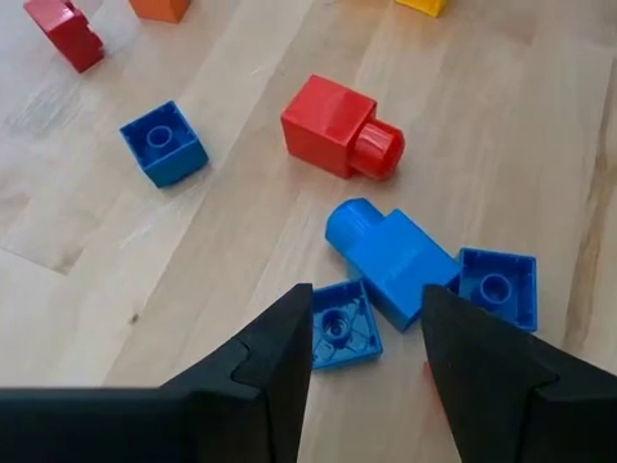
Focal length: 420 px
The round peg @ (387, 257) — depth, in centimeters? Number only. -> 17.1
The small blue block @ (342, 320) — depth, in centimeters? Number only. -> 17.9
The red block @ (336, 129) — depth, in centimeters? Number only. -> 19.8
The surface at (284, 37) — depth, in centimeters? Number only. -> 26.6
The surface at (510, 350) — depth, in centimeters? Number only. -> 6.7
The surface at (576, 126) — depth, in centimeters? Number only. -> 22.1
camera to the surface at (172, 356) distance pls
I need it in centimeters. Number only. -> 19.4
